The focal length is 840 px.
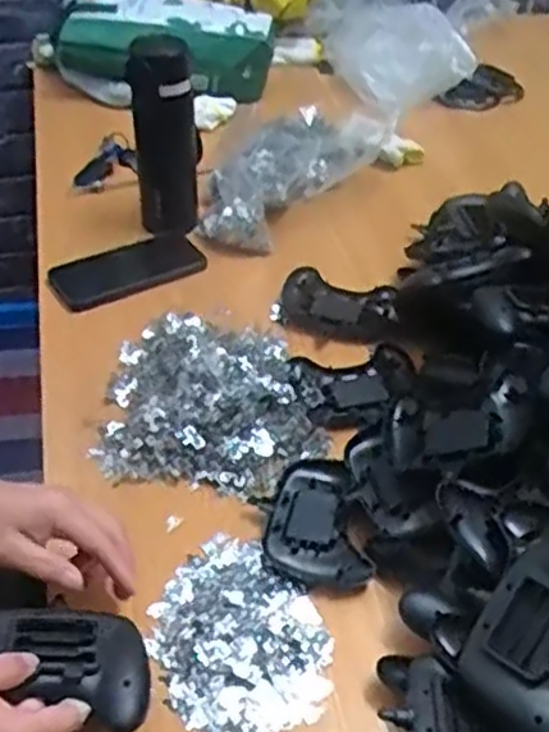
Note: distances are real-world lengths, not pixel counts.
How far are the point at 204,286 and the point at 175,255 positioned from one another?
0.073 m

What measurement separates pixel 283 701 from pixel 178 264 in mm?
632

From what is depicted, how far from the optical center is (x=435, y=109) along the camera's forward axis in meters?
1.429

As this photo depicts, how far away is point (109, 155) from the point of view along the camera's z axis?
136.6cm

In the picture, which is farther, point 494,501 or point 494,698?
point 494,501

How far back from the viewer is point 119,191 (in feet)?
4.282

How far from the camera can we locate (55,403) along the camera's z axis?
2.864 feet

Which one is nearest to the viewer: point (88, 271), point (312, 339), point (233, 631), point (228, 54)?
point (233, 631)

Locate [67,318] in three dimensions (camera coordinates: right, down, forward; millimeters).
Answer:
(-246, -56, 1008)

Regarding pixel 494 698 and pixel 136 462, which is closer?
pixel 494 698

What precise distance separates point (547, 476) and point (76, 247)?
2.783 ft

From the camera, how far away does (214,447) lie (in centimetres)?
76.9

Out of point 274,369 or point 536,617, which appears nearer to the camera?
point 536,617

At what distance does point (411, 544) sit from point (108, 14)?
126.2 centimetres

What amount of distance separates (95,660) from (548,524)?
1.066 feet

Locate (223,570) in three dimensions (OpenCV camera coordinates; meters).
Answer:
(-0.042, 0.167, 0.683)

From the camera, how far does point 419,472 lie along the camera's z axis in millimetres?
680

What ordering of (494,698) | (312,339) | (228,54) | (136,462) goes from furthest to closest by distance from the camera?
(228,54)
(312,339)
(136,462)
(494,698)

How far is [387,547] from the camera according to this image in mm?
682

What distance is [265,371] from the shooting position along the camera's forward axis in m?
0.842

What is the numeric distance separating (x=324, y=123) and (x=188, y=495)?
0.707m

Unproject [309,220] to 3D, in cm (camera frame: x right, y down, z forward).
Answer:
(4.7, -19.5, 113.8)

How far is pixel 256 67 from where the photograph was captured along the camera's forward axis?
151.0cm
